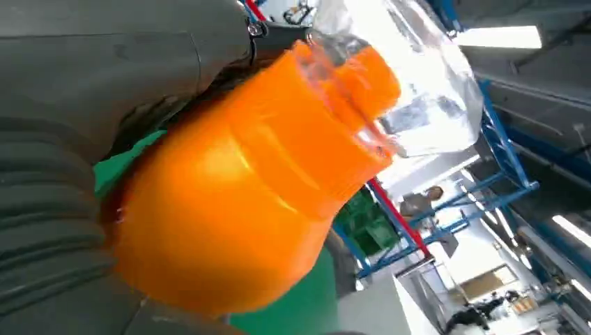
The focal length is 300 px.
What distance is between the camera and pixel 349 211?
9.686ft

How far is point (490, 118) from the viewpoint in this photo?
259.4cm
